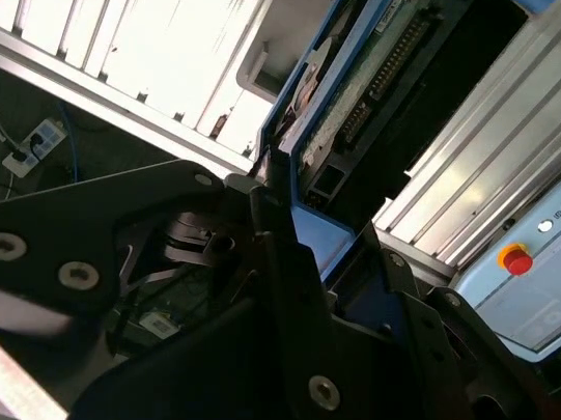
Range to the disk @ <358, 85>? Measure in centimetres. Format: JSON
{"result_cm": 12.5}
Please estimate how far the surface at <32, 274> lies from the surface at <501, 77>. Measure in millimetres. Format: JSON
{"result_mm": 457}
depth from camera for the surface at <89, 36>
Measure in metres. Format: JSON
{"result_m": 0.380}
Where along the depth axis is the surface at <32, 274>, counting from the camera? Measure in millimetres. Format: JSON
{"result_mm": 67}
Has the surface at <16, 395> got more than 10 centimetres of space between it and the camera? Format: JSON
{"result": false}
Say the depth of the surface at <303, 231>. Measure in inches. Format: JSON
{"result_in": 5.1}
